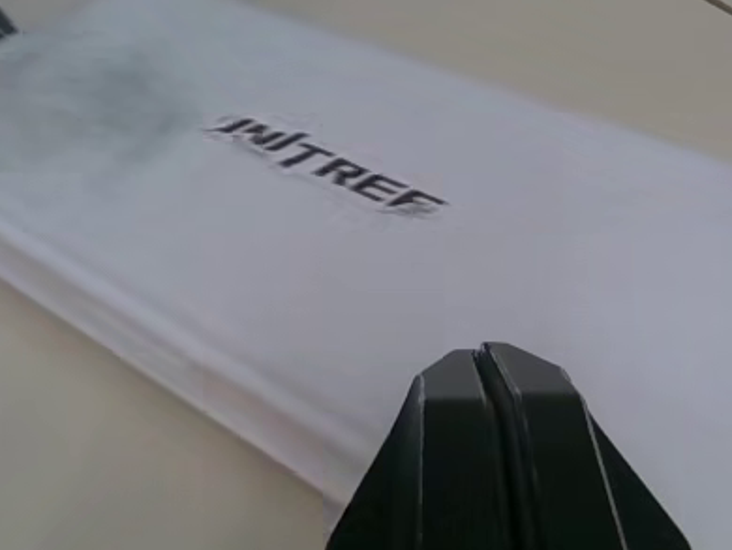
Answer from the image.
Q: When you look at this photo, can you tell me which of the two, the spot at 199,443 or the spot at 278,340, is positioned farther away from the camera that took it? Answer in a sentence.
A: The spot at 199,443 lies farther out.
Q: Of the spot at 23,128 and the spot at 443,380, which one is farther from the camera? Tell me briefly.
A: The spot at 23,128, I'd say.
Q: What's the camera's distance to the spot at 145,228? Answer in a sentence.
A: It's roughly 145 millimeters from the lens.
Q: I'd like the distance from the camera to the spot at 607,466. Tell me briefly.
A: Estimated at 65 millimeters.
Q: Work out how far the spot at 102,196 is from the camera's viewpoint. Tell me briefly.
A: Depth: 154 millimeters.
